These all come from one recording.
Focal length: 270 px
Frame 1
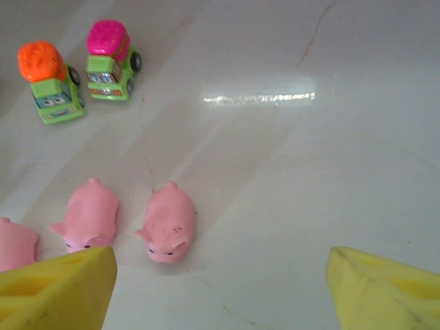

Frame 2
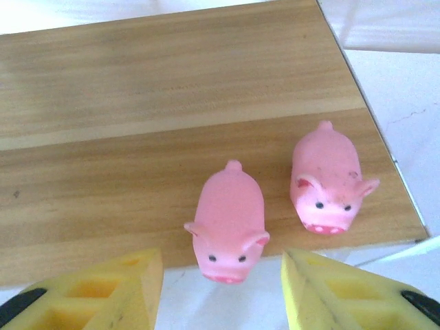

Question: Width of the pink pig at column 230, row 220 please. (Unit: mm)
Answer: 33 mm or so.

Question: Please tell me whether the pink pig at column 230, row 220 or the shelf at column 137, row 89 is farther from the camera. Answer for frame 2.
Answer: The shelf.

